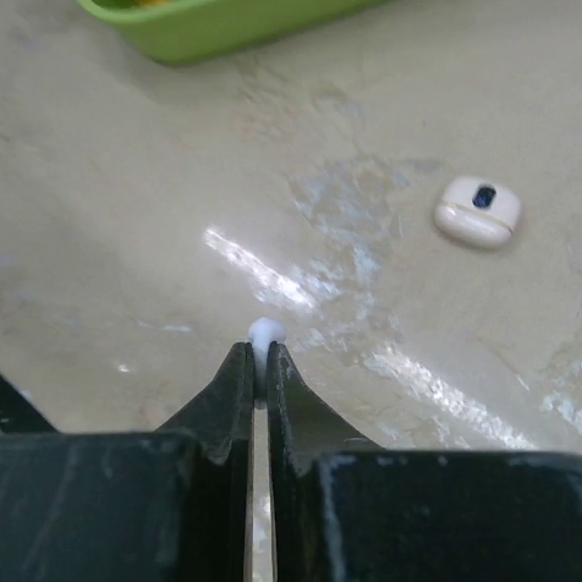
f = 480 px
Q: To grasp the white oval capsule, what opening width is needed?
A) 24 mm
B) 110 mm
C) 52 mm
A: C)
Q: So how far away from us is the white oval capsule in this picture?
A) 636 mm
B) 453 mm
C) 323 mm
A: C)
